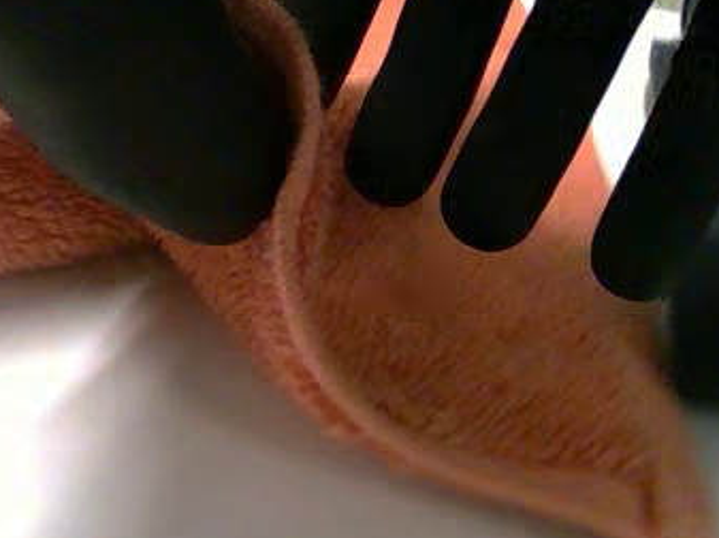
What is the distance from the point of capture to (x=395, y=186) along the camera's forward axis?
0.451 feet

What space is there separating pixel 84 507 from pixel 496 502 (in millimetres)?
51

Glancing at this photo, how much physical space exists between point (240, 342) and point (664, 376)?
71 millimetres

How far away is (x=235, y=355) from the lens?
0.126m

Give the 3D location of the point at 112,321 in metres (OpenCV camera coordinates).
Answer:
(-0.037, 0.008, 0.128)

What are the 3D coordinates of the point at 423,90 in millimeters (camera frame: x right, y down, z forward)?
(10, -28, 134)

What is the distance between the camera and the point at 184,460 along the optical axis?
0.110 meters

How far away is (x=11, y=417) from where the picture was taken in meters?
0.111

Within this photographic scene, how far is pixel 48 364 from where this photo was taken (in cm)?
11.9

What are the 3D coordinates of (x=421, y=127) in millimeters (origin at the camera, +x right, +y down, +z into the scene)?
(10, -23, 135)

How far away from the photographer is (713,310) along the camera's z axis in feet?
0.470

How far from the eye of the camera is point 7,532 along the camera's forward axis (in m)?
0.097

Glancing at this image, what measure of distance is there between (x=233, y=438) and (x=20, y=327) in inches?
1.45

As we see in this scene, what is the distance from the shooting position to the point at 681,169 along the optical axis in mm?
122

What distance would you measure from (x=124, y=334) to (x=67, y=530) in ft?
0.113

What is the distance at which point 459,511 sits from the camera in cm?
11.0
